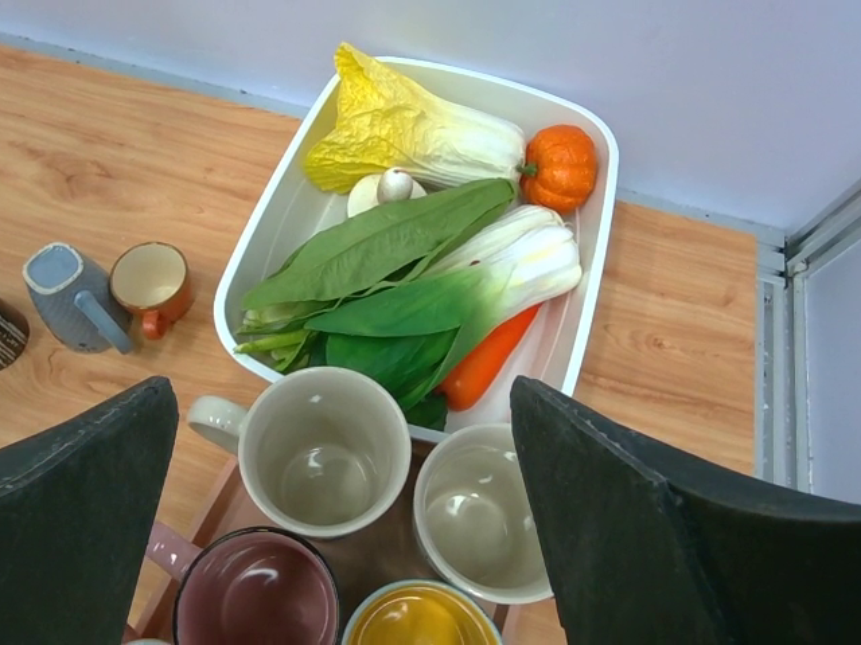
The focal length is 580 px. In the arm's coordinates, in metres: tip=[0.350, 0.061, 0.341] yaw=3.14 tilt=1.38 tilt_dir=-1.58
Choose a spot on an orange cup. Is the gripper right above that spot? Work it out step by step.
Orange cup: pixel (150, 276)
Going straight down, the gripper lands at: (331, 550)
Error right in the picture ≈ -0.152 m
Error up in the picture ≈ 0.208 m
Picture right, in the arm's axes = (cos(yaw), sin(yaw)) = (cos(3.14), sin(3.14)) = (-1.000, 0.002)
Picture up, in the arm's axes = (-sin(yaw), cos(yaw)) = (-0.002, -1.000)
Move = error right × picture right + error up × picture up = -0.152 × (-1.000, 0.002) + 0.208 × (-0.002, -1.000) = (0.152, -0.208) m
New position = tip + move = (0.350, 0.061) + (0.152, -0.208) = (0.502, -0.147) m
Distance to move = √(0.152² + (-0.208)²) = 0.258 m
Lined up (within 0.02 m)? 0.258 ≥ 0.02, so no
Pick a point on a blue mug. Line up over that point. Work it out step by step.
Blue mug: pixel (86, 319)
Going straight down, the gripper lands at: (331, 550)
Error right in the picture ≈ -0.198 m
Error up in the picture ≈ 0.169 m
Picture right, in the arm's axes = (cos(yaw), sin(yaw)) = (cos(3.14), sin(3.14)) = (-1.000, 0.002)
Picture up, in the arm's axes = (-sin(yaw), cos(yaw)) = (-0.002, -1.000)
Move = error right × picture right + error up × picture up = -0.198 × (-1.000, 0.002) + 0.169 × (-0.002, -1.000) = (0.198, -0.169) m
New position = tip + move = (0.350, 0.061) + (0.198, -0.169) = (0.548, -0.108) m
Distance to move = √(0.198² + (-0.169)²) = 0.260 m
Lined up before moving (within 0.02 m)? 0.260 ≥ 0.02, so no
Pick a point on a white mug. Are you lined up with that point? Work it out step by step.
White mug: pixel (474, 524)
Going straight down, the gripper lands at: (331, 550)
Error right in the picture ≈ 0.104 m
Error up in the picture ≈ 0.016 m
Picture right, in the arm's axes = (cos(yaw), sin(yaw)) = (cos(3.14), sin(3.14)) = (-1.000, 0.002)
Picture up, in the arm's axes = (-sin(yaw), cos(yaw)) = (-0.002, -1.000)
Move = error right × picture right + error up × picture up = 0.104 × (-1.000, 0.002) + 0.016 × (-0.002, -1.000) = (-0.104, -0.016) m
New position = tip + move = (0.350, 0.061) + (-0.104, -0.016) = (0.246, 0.045) m
Distance to move = √((-0.104)² + (-0.016)²) = 0.105 m
Lined up (within 0.02 m)? 0.105 ≥ 0.02, so no
